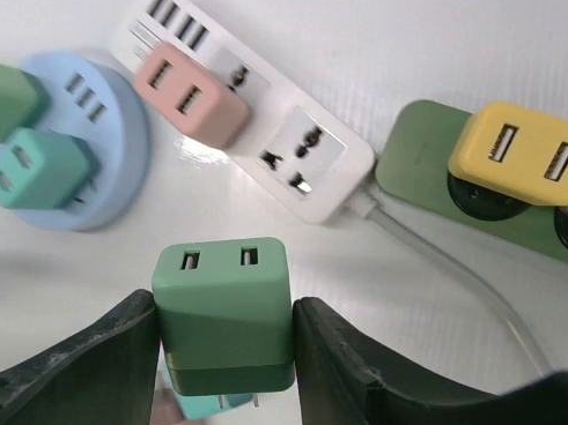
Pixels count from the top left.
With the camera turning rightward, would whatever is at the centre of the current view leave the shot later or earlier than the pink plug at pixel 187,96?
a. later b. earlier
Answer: a.
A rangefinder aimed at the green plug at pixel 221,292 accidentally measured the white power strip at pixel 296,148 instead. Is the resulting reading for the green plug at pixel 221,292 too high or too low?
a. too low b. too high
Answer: b.
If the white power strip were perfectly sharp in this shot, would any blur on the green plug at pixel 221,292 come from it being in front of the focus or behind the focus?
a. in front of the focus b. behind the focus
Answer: a.
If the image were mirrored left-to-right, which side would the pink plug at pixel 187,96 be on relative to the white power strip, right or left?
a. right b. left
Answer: a.
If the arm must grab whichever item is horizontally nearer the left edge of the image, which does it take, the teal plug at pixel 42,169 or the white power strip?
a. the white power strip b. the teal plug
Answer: b.
